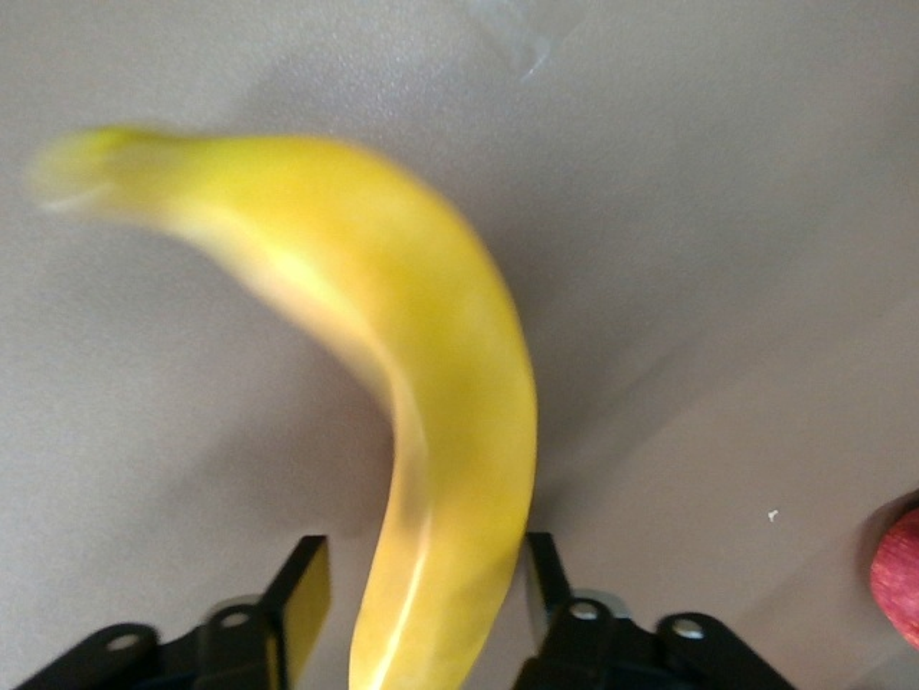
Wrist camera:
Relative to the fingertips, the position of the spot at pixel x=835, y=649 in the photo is lower.
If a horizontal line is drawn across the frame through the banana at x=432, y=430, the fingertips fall below it.
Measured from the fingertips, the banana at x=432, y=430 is 61mm away.
